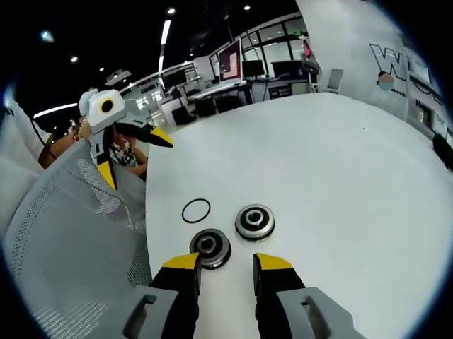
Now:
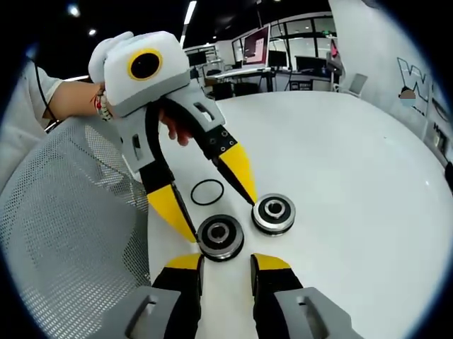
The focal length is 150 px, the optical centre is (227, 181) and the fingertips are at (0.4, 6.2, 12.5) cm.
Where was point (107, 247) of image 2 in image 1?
[112, 268]
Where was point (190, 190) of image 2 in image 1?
[181, 210]
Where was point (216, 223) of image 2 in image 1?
[205, 236]
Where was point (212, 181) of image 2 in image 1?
[200, 200]
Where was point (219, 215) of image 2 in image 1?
[207, 230]
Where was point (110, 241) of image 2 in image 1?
[115, 262]
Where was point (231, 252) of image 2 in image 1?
[220, 259]
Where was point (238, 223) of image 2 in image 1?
[224, 234]
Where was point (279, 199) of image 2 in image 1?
[258, 209]
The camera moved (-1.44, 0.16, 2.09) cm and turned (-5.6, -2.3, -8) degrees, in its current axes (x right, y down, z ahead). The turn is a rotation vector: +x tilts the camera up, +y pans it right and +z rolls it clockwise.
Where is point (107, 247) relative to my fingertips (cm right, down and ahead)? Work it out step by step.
Match in image 1: (112, 268)
Lens distortion: too large to triangulate
Depth ~ 13.2 cm
Right of the camera ~ -15.5 cm
Down from the camera ~ 8.6 cm
Offset = (right, down, depth) - fingertips = (-15.5, 8.6, 13.2) - (0.4, 6.2, 12.5) = (-15.9, 2.4, 0.7) cm
If I closed now, would that point be between the fingertips? no
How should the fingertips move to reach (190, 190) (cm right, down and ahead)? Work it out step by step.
Match in image 1: (181, 210)
Lens distortion: small
Without the rotation = (181, 210) rotated by (5.6, 2.3, 8) degrees = (186, 189)
Parallax in x = 186 - 190 = -4 px, too small to triangulate
Depth ~ 19.7 cm
Right of the camera ~ -5.1 cm
Down from the camera ~ 1.2 cm
Offset = (right, down, depth) - fingertips = (-5.1, 1.2, 19.7) - (0.4, 6.2, 12.5) = (-5.5, -5.0, 7.2) cm
If I closed now, would that point be between the fingertips? no
